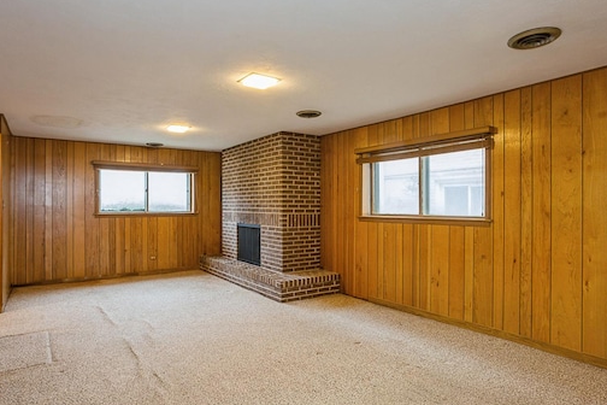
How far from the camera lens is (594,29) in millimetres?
2313

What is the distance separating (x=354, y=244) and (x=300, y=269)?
35.0 inches

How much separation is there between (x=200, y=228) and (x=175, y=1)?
220 inches

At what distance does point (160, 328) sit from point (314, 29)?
300 centimetres

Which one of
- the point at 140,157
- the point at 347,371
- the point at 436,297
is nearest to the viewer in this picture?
the point at 347,371

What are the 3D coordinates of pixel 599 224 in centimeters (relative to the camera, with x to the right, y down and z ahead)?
(220, 17, 295)

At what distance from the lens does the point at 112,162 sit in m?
6.31

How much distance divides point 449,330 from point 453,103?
221 centimetres

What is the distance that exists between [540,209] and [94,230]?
6100 mm

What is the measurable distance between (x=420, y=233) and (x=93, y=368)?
3.29 m

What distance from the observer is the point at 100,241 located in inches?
246

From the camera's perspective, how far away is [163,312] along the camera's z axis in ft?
14.0

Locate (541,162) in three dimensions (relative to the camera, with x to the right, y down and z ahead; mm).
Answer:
(1969, -331, 3277)

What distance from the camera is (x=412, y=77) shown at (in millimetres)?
3145

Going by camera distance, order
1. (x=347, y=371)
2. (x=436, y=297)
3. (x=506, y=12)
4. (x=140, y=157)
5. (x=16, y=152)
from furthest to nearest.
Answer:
(x=140, y=157), (x=16, y=152), (x=436, y=297), (x=347, y=371), (x=506, y=12)

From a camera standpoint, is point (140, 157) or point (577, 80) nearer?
point (577, 80)

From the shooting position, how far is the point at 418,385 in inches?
102

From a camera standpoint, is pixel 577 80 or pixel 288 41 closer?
pixel 288 41

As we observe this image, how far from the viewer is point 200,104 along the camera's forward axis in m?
3.92

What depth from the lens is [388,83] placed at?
10.8 feet

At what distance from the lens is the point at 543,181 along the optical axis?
325 centimetres

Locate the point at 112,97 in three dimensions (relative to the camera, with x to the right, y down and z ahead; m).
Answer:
(-1.79, -0.99, 3.65)

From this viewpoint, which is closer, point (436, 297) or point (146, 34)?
point (146, 34)
